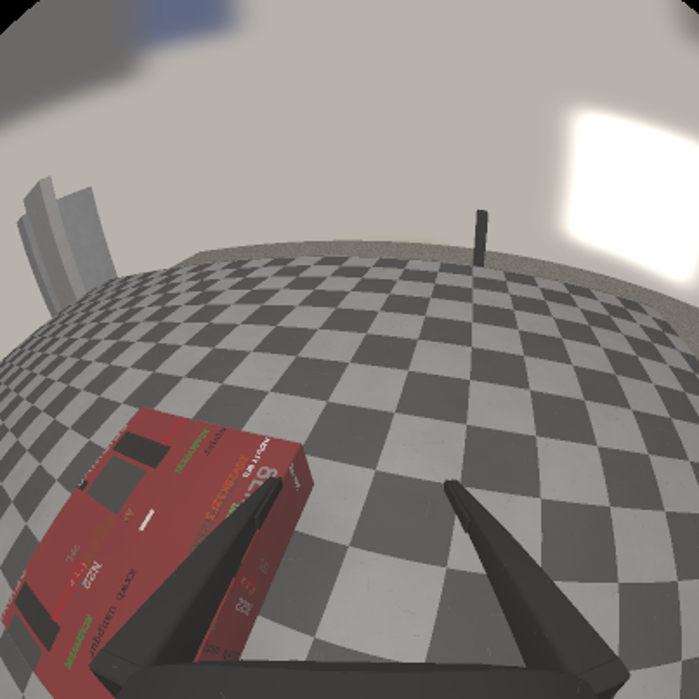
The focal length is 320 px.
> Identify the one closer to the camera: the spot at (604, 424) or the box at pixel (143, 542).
The box at pixel (143, 542).
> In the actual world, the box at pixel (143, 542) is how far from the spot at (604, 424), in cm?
31.3 cm.
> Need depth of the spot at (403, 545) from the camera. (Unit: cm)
14.0 cm.
